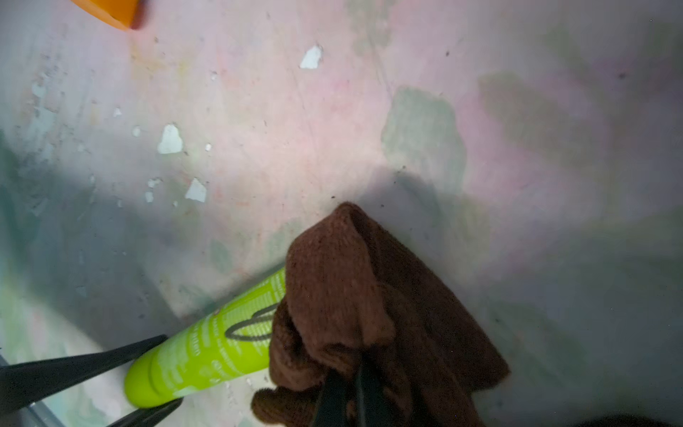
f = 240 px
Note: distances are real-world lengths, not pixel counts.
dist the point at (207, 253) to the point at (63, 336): 18.4 cm.
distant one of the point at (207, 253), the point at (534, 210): The point at (207, 253).
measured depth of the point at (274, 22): 12.2 cm.
